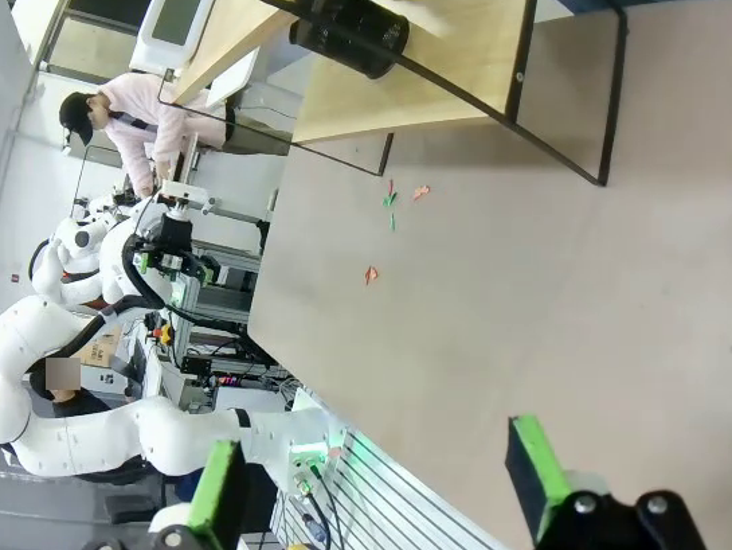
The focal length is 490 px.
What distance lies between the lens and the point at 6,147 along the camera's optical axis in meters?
3.68

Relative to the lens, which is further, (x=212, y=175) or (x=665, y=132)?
(x=212, y=175)

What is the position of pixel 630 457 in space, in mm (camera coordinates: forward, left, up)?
(397, -253, -171)

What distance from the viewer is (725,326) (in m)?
0.34

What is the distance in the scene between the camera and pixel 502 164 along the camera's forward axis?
629 mm

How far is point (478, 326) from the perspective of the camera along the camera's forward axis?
62.7 cm

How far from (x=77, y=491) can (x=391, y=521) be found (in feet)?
12.80

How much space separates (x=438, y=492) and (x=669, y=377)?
37.7cm

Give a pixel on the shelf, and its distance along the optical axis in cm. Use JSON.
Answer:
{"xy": [429, 38], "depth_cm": 49.5}

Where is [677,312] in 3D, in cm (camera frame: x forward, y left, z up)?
(38.4, -28.4, -3.1)

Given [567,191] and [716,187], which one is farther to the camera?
[567,191]

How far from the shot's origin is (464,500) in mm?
587

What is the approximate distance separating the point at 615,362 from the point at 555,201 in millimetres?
201

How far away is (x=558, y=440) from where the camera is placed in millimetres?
479

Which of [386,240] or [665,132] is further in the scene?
[386,240]

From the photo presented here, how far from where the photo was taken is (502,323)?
59.0cm

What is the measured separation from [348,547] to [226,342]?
2.12 m

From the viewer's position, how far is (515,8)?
374 mm
